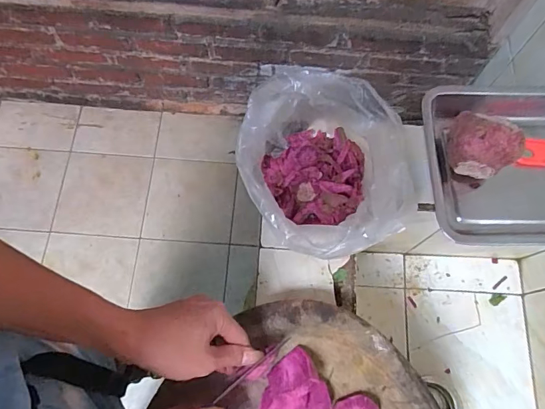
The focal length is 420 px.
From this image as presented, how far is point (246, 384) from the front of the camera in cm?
47.5

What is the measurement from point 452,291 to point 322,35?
2.430 ft

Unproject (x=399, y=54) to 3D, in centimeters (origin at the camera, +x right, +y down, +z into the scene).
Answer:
(35.7, -42.5, 118.7)

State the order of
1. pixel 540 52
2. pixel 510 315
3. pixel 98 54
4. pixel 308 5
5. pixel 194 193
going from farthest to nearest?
pixel 194 193 > pixel 98 54 > pixel 308 5 > pixel 540 52 > pixel 510 315

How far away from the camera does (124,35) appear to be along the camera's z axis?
3.919 ft

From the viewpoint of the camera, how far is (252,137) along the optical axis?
0.53 m

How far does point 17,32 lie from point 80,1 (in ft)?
0.79

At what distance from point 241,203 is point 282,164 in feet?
2.71

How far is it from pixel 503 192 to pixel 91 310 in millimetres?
614

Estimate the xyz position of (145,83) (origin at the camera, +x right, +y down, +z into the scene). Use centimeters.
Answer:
(-42.1, -39.9, 139.1)

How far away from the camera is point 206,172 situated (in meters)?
1.46

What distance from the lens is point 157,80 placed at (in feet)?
4.49

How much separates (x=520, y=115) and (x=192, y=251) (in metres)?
1.01

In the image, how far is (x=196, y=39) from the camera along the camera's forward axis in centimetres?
118.1

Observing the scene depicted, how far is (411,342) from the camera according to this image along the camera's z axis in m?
0.82

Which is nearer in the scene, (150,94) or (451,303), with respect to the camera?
(451,303)

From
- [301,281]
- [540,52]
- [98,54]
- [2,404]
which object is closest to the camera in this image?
[2,404]

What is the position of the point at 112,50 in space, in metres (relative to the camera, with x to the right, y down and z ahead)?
(-0.476, -0.460, 1.252)

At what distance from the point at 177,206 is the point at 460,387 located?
983 mm

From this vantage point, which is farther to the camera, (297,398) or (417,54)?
(417,54)

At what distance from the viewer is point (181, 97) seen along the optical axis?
1.45m

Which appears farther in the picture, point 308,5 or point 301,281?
point 308,5

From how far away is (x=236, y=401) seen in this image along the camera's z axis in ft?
1.54
